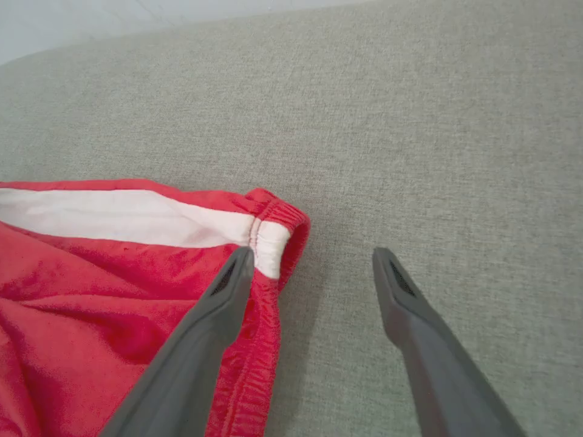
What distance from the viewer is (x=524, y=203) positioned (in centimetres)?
13.5

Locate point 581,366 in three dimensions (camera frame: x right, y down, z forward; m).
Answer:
(0.113, 0.058, 0.105)

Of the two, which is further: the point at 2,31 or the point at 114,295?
the point at 2,31

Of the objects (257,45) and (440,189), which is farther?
(257,45)

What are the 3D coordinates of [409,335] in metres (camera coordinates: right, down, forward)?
(0.030, 0.030, 0.074)

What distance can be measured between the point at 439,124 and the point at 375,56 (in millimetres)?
79

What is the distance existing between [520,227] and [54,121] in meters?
0.37

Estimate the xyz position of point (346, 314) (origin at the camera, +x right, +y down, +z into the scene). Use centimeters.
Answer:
(2.5, 4.5, 13.8)

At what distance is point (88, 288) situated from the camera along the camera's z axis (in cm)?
16.4

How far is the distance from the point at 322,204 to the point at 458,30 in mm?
167

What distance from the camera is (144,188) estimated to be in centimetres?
18.1

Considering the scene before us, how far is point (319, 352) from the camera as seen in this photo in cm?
13.5

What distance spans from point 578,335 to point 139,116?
304 millimetres

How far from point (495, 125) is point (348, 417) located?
0.17 m

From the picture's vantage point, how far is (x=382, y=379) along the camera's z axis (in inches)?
4.86

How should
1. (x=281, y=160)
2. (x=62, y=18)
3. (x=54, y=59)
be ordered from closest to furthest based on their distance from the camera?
(x=281, y=160) < (x=54, y=59) < (x=62, y=18)

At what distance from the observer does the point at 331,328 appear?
13.7 centimetres

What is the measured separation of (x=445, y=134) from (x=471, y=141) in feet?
0.05

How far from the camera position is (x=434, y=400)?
0.197 ft

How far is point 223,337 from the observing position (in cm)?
8.0

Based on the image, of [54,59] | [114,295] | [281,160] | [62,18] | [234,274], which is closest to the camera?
[234,274]

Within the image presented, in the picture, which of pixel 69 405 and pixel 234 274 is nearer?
pixel 234 274

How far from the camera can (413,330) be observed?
0.07 metres
